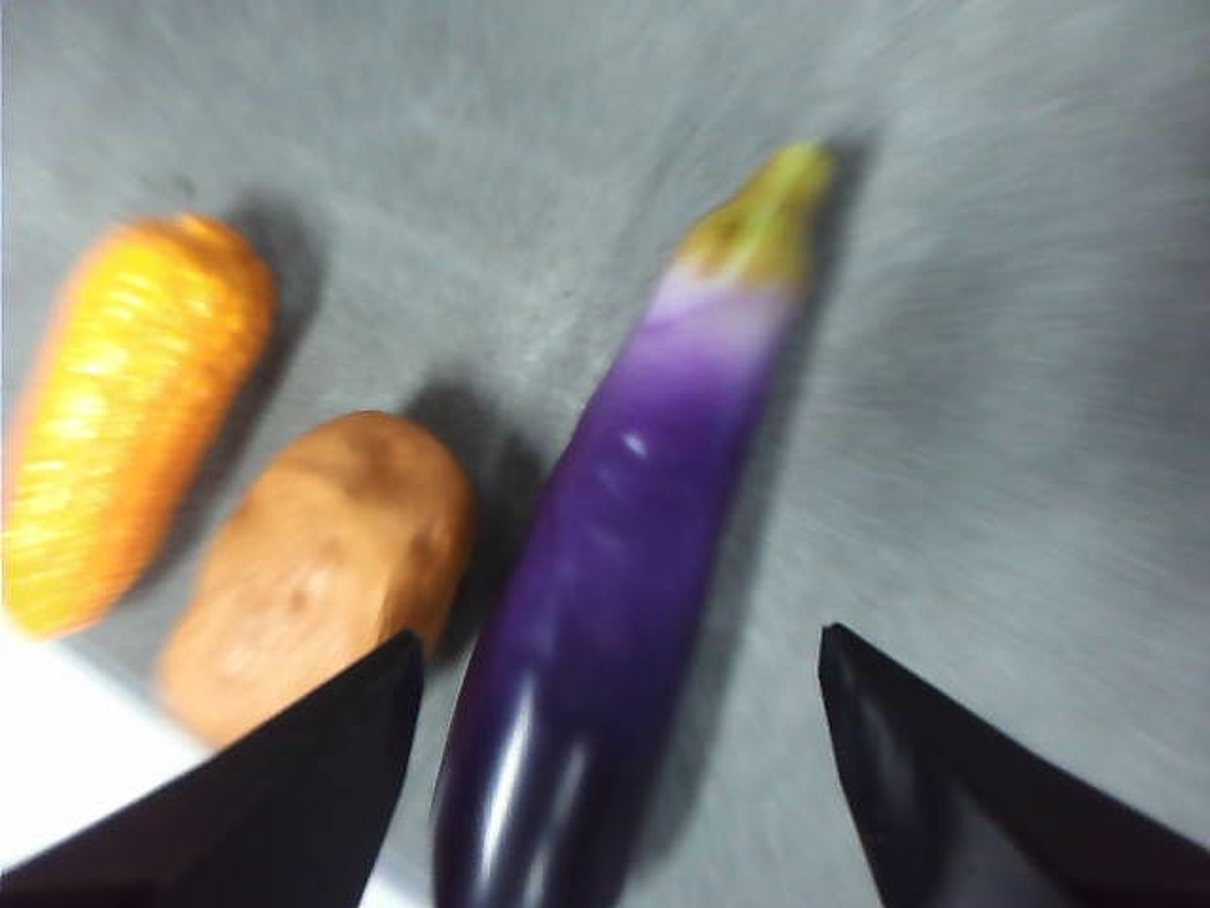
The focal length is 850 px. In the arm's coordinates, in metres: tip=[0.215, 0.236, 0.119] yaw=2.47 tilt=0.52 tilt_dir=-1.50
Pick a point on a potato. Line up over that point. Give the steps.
Potato: pixel (331, 570)
Going straight down, the gripper lands at: (756, 573)
Offset right in the image ≈ -0.086 m
Offset up in the image ≈ 0.002 m
Image right, in the arm's axes = (cos(yaw), sin(yaw)) = (cos(2.47), sin(2.47)) = (-0.783, 0.622)
Image up, in the arm's axes = (-sin(yaw), cos(yaw)) = (-0.622, -0.783)
Move = offset right · image right + offset up · image up = -0.086 · (-0.783, 0.622) + 0.002 · (-0.622, -0.783) = (0.066, -0.055) m
New position = tip + move = (0.215, 0.236) + (0.066, -0.055) = (0.281, 0.181) m
Distance to move = √(0.066² + (-0.055)²) = 0.086 m
Lined up before the move (within 0.02 m)? 0.086 ≥ 0.02, so no
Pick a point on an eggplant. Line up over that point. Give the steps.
Eggplant: pixel (624, 570)
Going straight down, the gripper lands at: (756, 573)
Offset right in the image ≈ -0.019 m
Offset up in the image ≈ 0.006 m
Image right, in the arm's axes = (cos(yaw), sin(yaw)) = (cos(2.47), sin(2.47)) = (-0.783, 0.622)
Image up, in the arm's axes = (-sin(yaw), cos(yaw)) = (-0.622, -0.783)
Move = offset right · image right + offset up · image up = -0.019 · (-0.783, 0.622) + 0.006 · (-0.622, -0.783) = (0.011, -0.017) m
New position = tip + move = (0.215, 0.236) + (0.011, -0.017) = (0.226, 0.219) m
Distance to move = √(0.011² + (-0.017)²) = 0.02025 m
Lined up before the move (within 0.02 m)? 0.02025 ≥ 0.02, so no
